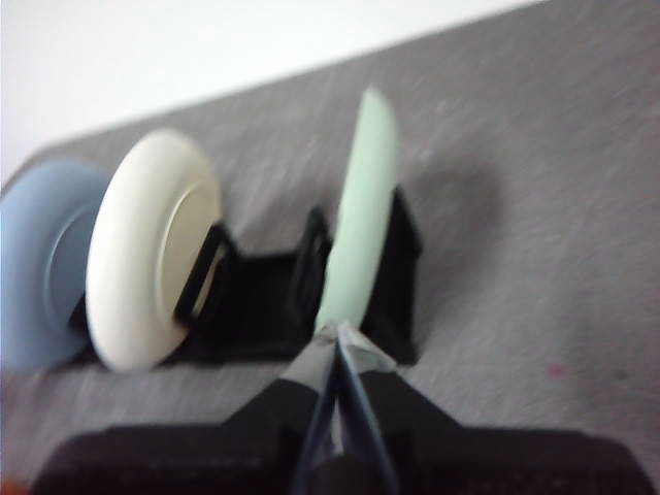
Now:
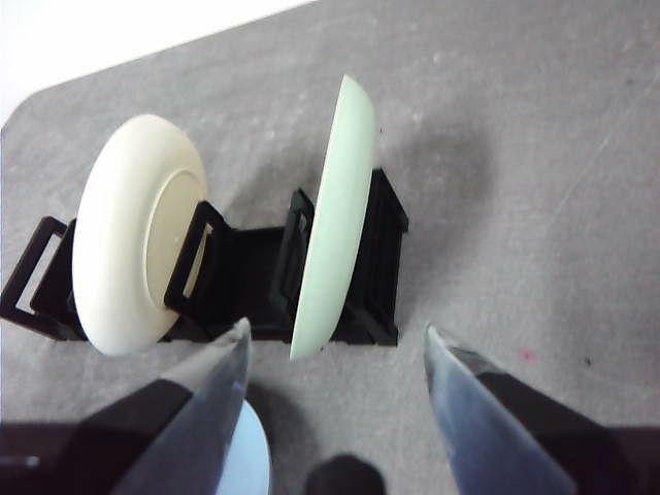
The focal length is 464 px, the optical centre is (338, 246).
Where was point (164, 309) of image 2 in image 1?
[172, 326]
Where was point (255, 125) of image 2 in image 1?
[265, 167]
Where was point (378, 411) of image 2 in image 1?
hidden
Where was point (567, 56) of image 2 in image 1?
[567, 101]
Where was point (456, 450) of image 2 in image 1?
on the gripper
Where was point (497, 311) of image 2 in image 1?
[520, 329]
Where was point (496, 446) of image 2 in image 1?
on the gripper
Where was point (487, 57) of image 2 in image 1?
[490, 104]
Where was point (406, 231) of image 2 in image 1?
[421, 256]
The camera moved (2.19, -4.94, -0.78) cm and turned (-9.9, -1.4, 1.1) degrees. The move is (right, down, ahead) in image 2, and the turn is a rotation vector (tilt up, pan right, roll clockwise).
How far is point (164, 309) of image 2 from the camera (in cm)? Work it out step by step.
Match in image 1: (172, 326)
Lens distortion: small
Corrected for the turn = (172, 326) rotated by (9.9, 1.4, -1.1) degrees = (188, 248)
Parallax in y = 248 − 309 = -61 px
Pixels from centre = 248 − 246 = 2 px
Depth = (focal length × move down − pixels from centre × move ahead) ÷ parallax = (464 × (-4.94) − 2 × (-0.78)) ÷ (-61) = (-2292.16 − (-1.56)) ÷ (-61) = -2290.6 ÷ (-61) = 37.6 cm
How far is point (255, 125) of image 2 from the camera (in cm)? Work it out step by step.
Match in image 1: (265, 167)
Lens distortion: small
Corrected for the turn = (265, 167) rotated by (9.9, 1.4, -1.1) degrees = (271, 83)
Parallax in y = 83 − 125 = -42 px
Pixels from centre = 83 − 246 = -163 px
Depth = (focal length × move down − pixels from centre × move ahead) ÷ parallax = (464 × (-4.94) − (-163) × (-0.78)) ÷ (-42) = (-2292.16 − 127.14) ÷ (-42) = -2419.3 ÷ (-42) = 57.6 cm
